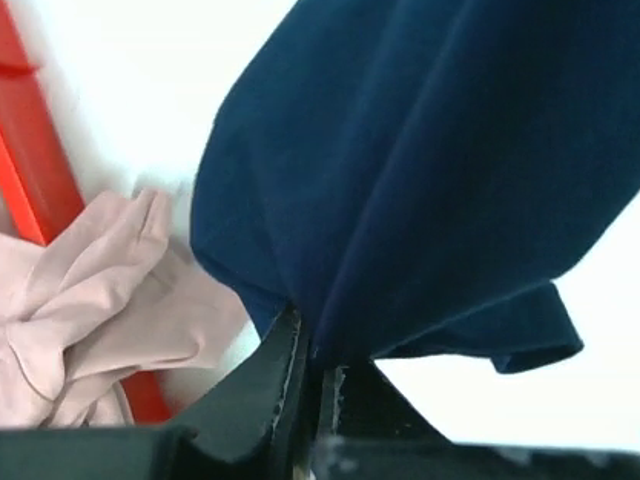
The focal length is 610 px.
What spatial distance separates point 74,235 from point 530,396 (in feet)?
0.914

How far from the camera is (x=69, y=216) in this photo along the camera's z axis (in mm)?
367

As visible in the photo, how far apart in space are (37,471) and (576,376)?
0.367 m

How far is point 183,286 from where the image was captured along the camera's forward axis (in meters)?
0.346

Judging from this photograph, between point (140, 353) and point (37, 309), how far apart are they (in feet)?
0.190

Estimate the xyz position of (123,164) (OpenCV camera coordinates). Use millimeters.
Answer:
(-124, -47, 387)

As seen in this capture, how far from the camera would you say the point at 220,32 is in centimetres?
36.0

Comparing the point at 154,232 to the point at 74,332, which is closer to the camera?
the point at 74,332

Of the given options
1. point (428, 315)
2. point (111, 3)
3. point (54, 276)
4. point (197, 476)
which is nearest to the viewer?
point (197, 476)

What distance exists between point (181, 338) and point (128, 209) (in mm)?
78

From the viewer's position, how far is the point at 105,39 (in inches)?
14.77

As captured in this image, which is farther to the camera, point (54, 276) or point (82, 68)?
point (82, 68)

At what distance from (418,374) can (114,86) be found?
0.260 meters

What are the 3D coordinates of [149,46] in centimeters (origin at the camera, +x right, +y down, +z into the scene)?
(-10.3, -11.7, 37.0)

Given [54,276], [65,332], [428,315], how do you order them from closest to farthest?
[428,315], [65,332], [54,276]

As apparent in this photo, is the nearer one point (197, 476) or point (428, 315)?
point (197, 476)

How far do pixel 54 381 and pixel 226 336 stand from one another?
0.091 meters

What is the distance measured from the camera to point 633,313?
338 mm

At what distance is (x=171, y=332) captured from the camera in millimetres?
317

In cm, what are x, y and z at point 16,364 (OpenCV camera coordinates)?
(-14.5, 5.9, 29.0)

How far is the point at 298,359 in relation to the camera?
10.6cm

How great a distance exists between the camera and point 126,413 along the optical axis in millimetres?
301

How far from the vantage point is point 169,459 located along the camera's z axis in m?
0.037
